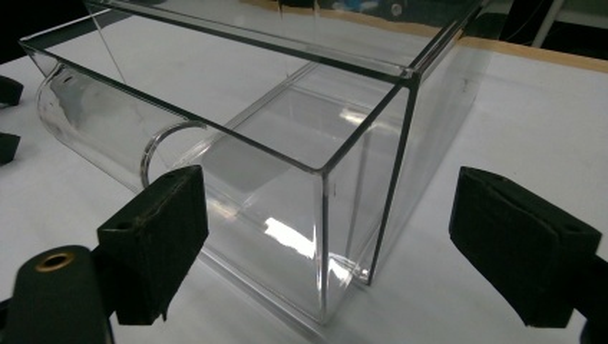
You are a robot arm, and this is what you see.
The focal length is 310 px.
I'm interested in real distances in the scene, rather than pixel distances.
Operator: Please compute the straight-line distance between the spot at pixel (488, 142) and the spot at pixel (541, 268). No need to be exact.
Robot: About 18 centimeters.
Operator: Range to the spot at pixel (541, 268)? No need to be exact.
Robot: Looks like 7 centimeters.
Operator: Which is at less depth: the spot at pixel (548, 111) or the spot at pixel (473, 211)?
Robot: The spot at pixel (473, 211) is closer to the camera.
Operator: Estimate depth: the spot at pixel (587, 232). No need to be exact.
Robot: Somewhere near 6 centimeters.
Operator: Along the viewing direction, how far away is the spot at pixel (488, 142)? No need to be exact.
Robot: I'd say 22 centimeters.
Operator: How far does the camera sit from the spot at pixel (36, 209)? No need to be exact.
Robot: Approximately 20 centimeters.
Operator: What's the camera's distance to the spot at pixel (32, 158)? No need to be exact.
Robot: Approximately 24 centimeters.
